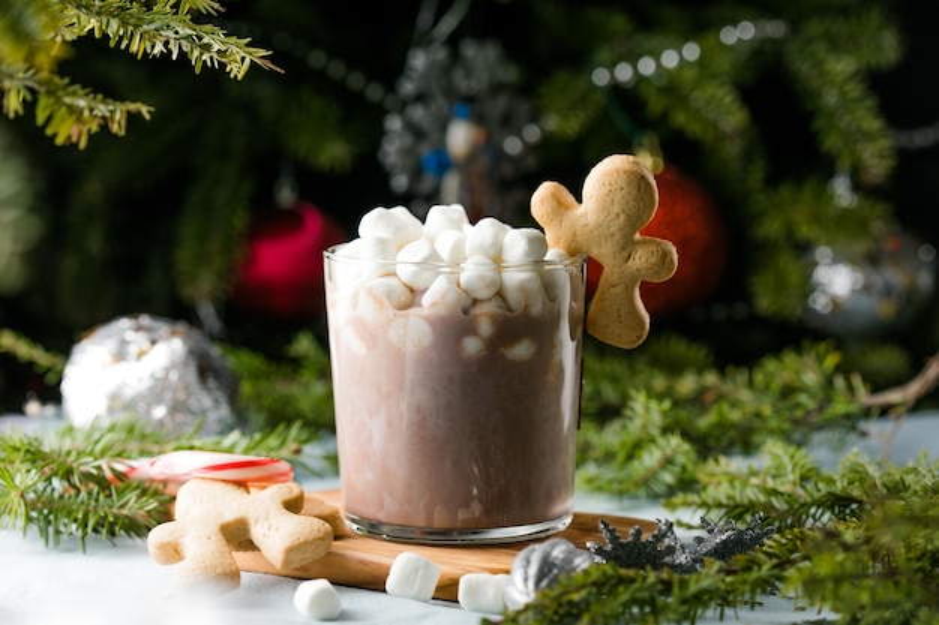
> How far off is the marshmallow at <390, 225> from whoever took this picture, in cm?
around 60 cm
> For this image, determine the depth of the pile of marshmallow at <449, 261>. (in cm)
around 60 cm
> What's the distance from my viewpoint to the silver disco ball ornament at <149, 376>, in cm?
around 77 cm
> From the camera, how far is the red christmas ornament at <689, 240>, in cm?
around 95 cm
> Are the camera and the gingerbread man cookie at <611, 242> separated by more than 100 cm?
no
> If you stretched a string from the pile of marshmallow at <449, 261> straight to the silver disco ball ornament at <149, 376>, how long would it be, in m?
around 0.22 m
